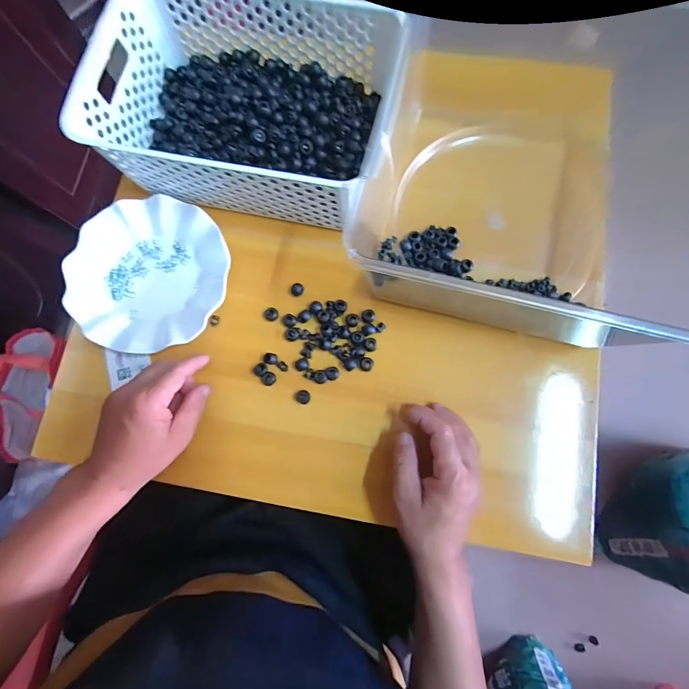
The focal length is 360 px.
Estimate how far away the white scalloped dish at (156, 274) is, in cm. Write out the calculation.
Endpoints: (61, 269), (230, 269)
True size ≈ 19.6 cm
Size in pixels = 230 - 61 = 169 px
Depth = focal length · true size / size in pixels = 360 · 19.6 / 169 = 41.8 cm
